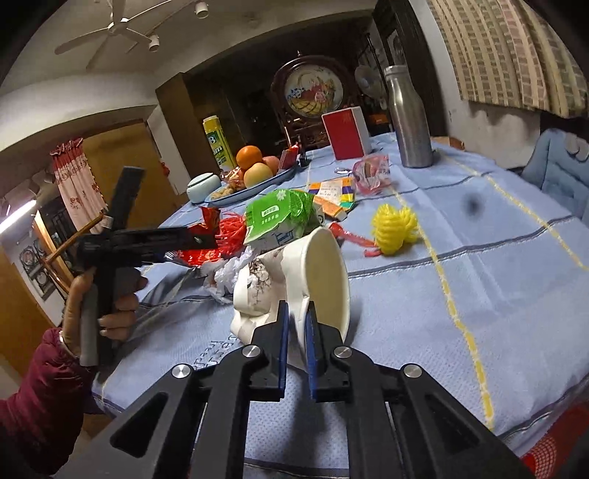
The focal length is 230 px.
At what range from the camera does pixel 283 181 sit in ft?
1.932

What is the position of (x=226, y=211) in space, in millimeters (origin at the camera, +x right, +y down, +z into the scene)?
(-176, -101, 545)

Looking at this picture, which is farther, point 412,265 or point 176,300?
point 176,300

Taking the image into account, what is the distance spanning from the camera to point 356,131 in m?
0.528

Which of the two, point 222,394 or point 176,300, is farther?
point 176,300

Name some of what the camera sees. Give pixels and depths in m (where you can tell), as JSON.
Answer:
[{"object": "bottle", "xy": [409, 122], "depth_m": 0.341}, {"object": "white paper bowl", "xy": [324, 273], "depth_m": 0.140}, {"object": "blue-cushioned chair", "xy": [556, 166]}, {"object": "green pack", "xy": [280, 214], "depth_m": 0.220}, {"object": "pink wrapper", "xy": [372, 173], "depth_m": 0.324}, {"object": "yellow foam net", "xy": [394, 227]}]

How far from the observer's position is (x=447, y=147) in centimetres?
41.6

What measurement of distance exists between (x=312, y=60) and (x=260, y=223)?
654 mm

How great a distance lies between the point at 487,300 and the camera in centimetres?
11.7

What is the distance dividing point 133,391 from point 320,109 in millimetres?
805

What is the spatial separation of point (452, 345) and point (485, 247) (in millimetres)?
115

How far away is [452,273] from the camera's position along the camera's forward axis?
154 millimetres

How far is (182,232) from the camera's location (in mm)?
203

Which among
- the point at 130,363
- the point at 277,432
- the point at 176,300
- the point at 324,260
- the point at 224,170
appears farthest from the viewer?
the point at 224,170

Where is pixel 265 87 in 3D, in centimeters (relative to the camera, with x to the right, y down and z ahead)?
(-63.2, -334.1, 372.1)

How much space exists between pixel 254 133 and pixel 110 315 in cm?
446.8

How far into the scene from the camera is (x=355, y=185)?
1.010ft

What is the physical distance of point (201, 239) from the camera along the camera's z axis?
24.0 centimetres
